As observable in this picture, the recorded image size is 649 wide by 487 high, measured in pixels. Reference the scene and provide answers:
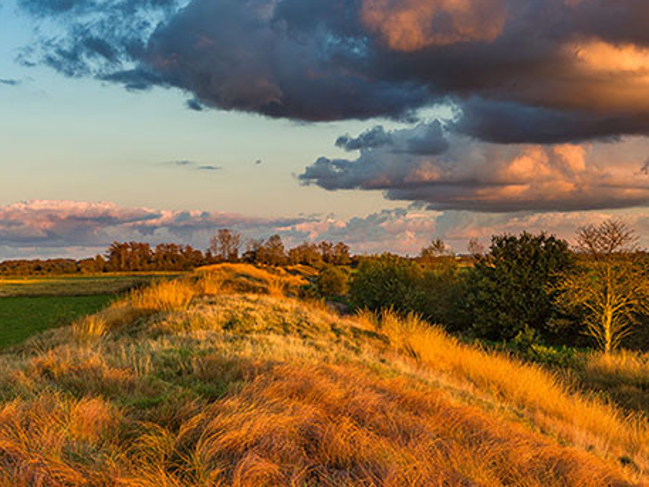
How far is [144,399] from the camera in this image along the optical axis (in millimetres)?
8723

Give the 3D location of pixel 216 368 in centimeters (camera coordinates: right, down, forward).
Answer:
(-173, 207, 1064)

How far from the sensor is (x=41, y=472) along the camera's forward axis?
6.30 metres

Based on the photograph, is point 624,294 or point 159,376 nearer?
point 159,376

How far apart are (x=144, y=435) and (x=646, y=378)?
1603cm

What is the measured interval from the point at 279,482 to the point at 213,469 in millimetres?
678

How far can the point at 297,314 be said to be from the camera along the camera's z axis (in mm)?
24053

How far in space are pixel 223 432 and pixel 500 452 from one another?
10.6 feet

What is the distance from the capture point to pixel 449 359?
1859 centimetres

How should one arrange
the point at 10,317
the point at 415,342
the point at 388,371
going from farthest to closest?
the point at 10,317
the point at 415,342
the point at 388,371

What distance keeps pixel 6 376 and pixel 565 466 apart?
8.22 metres

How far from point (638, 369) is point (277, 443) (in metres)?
16.0

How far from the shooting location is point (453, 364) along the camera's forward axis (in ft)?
59.3

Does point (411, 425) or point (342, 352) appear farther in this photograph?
point (342, 352)

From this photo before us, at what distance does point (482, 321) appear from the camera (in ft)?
130

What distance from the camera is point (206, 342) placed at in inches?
557

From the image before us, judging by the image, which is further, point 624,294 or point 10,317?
point 10,317

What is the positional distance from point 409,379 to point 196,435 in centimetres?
654

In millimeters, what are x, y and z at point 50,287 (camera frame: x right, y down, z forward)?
(-31962, 5316, 79562)

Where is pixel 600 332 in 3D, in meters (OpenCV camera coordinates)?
(13.23, 4.35, 28.32)

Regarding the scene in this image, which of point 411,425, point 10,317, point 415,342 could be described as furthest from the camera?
point 10,317

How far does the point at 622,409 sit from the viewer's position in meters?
14.5

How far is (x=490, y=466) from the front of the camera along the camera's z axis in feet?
22.5
